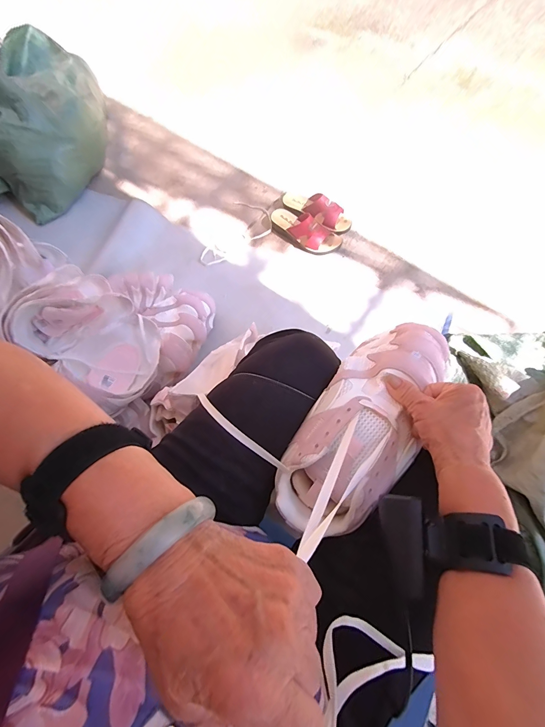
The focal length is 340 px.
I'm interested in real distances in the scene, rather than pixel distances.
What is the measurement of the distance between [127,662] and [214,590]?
81mm

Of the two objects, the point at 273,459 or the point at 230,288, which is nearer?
the point at 273,459

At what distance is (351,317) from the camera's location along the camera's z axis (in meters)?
0.898

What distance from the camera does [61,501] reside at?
17.2cm

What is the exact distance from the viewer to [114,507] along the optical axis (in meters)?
0.167

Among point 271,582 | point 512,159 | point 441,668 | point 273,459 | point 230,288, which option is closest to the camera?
point 271,582

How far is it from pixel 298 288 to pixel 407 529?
2.555 ft

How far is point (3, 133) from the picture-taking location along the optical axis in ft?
2.957

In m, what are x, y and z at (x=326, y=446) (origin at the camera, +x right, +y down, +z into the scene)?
(0.052, 0.081, 0.330)

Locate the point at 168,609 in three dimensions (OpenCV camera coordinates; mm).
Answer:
(-46, 109, 149)

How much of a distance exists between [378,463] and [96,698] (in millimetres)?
257

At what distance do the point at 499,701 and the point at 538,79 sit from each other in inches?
76.60

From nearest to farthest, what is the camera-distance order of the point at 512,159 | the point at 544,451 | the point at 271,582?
the point at 271,582
the point at 544,451
the point at 512,159

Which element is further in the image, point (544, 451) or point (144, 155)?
point (144, 155)

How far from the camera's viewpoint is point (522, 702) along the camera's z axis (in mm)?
179

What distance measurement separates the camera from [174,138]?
1206mm

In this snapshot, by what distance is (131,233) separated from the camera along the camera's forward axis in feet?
3.388

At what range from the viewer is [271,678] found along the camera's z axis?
135mm

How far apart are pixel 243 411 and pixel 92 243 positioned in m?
0.939

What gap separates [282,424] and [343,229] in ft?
2.657

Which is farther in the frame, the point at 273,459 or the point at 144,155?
the point at 144,155

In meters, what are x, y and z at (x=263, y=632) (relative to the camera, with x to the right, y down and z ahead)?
(-0.004, 0.114, 0.143)

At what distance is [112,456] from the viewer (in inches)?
7.33
